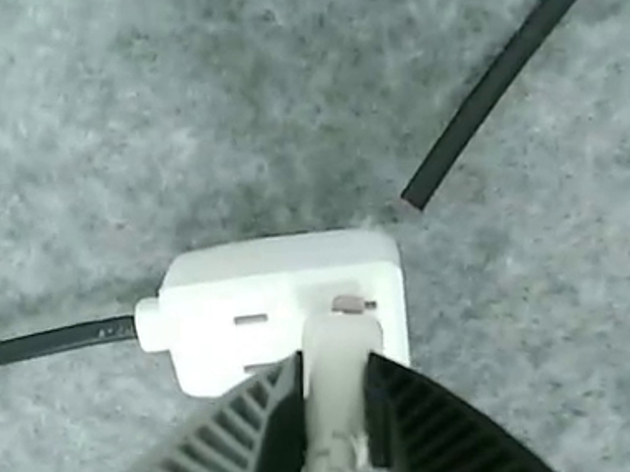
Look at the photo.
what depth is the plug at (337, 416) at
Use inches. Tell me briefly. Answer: Depth: 4.8 inches.
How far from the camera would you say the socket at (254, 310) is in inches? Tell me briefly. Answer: 6.2 inches or so.
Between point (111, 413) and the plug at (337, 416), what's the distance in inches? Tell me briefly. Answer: About 3.5 inches, straight-line.
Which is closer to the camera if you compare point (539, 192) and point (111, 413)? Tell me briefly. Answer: Going with point (539, 192).
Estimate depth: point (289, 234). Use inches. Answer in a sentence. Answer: Point (289, 234) sits about 6.6 inches away.
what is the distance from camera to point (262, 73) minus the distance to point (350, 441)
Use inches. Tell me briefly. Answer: Looks like 1.4 inches.
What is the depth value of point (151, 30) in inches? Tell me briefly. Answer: Depth: 6.0 inches.
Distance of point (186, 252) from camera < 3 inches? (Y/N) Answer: N
